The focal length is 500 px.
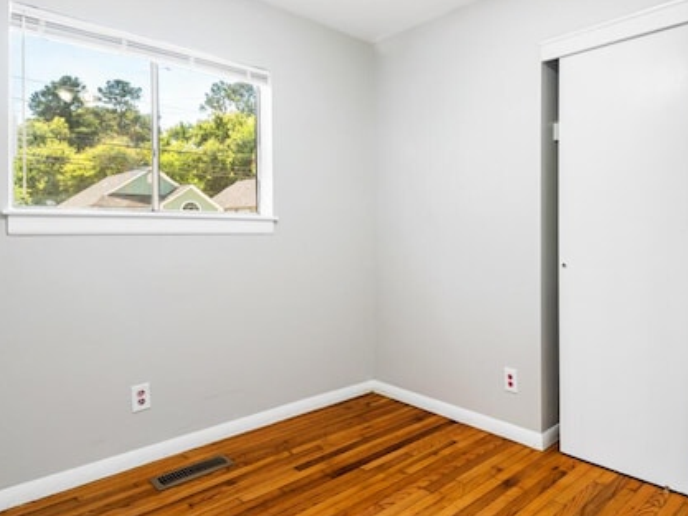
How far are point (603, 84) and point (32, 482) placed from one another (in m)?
3.14

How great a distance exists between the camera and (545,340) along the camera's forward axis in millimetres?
2596

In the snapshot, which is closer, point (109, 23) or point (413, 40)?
point (109, 23)

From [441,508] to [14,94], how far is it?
2575mm

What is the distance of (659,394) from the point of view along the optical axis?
210 cm

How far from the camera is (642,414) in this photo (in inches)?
85.1

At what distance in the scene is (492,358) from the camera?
2.84 metres

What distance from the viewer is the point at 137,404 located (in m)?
2.68

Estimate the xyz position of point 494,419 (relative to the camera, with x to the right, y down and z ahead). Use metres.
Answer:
(0.87, 0.93, 2.82)

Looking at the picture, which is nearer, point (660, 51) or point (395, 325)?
point (660, 51)

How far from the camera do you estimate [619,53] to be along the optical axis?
2164 mm

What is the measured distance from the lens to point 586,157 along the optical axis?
2321mm

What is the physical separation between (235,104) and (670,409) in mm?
2813

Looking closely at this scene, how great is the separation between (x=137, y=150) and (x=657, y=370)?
2.77m

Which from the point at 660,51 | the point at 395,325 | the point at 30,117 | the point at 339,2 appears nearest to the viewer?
the point at 660,51

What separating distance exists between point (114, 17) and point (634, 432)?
317cm

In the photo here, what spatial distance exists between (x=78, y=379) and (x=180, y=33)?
180cm

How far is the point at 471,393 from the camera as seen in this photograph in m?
2.97

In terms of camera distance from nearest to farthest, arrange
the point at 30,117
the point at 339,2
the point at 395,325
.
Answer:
the point at 30,117 < the point at 339,2 < the point at 395,325

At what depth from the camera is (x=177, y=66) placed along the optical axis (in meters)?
2.80

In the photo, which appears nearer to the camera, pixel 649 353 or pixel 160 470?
pixel 649 353

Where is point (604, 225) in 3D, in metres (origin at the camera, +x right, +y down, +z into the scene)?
(1.26, -0.16, 2.26)

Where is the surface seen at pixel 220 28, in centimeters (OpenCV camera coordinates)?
(-68, -129, 288)
